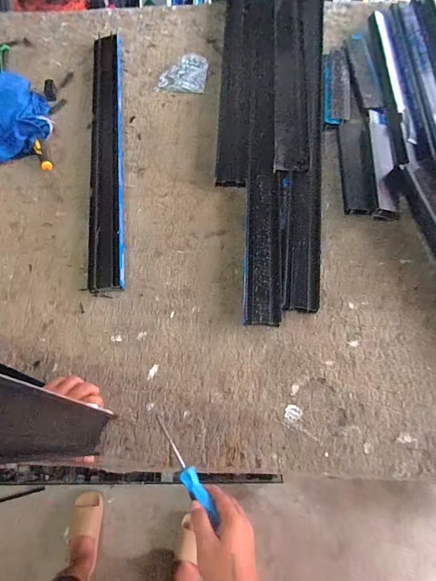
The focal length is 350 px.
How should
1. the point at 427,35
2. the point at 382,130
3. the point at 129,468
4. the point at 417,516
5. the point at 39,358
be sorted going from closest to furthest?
the point at 129,468, the point at 39,358, the point at 382,130, the point at 427,35, the point at 417,516

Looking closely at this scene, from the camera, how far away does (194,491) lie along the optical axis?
470 millimetres

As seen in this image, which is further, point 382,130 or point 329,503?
point 329,503

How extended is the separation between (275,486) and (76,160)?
1191mm

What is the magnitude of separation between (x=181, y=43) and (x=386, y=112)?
55.9cm

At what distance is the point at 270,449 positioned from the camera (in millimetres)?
544

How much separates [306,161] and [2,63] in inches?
33.75

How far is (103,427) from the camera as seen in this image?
21.61 inches

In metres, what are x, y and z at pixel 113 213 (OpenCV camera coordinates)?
(-0.217, -0.154, 0.714)

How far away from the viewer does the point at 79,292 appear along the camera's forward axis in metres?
0.66

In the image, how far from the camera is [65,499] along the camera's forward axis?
1.13 meters

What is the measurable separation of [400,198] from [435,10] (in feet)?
1.80

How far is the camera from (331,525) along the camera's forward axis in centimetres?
117.1

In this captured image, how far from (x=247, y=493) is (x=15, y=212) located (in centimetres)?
114.4

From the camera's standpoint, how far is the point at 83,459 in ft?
1.67

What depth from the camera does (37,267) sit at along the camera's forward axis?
0.68 m

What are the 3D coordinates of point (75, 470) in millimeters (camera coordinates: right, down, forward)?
(-484, 614, 1092)

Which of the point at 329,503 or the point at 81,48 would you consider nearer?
the point at 81,48

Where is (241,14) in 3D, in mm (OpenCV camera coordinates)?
(56, -703, 968)

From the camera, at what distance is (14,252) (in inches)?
27.52

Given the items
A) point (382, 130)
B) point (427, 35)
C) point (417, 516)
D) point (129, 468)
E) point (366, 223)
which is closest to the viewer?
point (129, 468)

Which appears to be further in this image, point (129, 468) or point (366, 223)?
point (366, 223)
